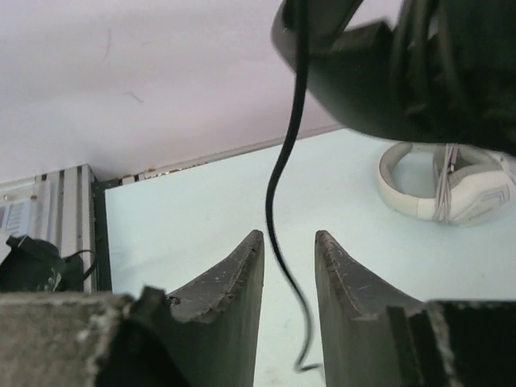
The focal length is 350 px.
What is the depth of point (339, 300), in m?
0.076
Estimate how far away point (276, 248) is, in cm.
50.9
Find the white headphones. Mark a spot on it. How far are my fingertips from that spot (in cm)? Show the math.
Where the fingertips would meet: pixel (288, 235), depth ≈ 14.9 cm
White headphones: pixel (473, 181), depth ≈ 49.6 cm
Forward = object depth − fingertip depth = 49.6 − 14.9 = 34.7 cm
Right of the fingertips ≈ 26.4 cm
Down from the fingertips ≈ -3.7 cm
Distance = √(forward² + right² + down²) = √(34.7² + 26.4² + (-3.7)²) = 43.8 cm
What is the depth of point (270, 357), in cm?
41.7
